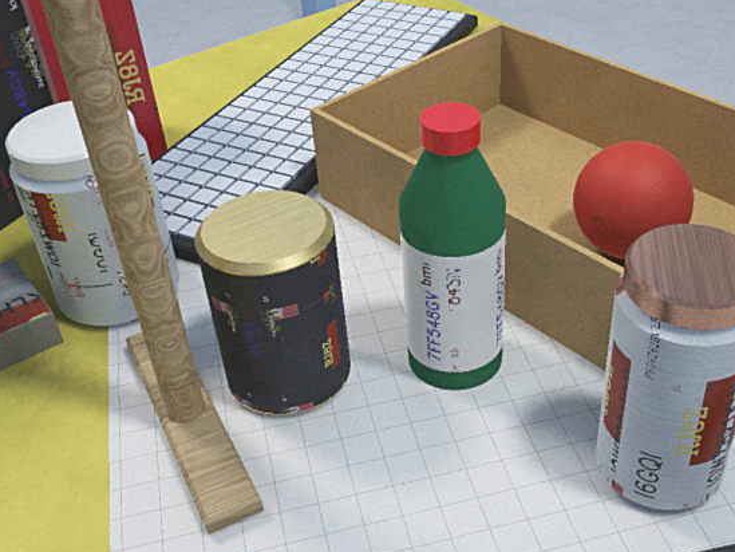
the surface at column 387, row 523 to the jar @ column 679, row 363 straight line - 169 millimeters
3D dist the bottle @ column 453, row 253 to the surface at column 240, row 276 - 109 millimeters
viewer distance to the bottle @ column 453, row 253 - 477 millimeters
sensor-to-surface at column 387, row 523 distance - 470 millimeters
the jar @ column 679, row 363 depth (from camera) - 395 millimeters
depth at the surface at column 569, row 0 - 2579 millimeters
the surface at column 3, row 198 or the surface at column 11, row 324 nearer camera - the surface at column 11, row 324
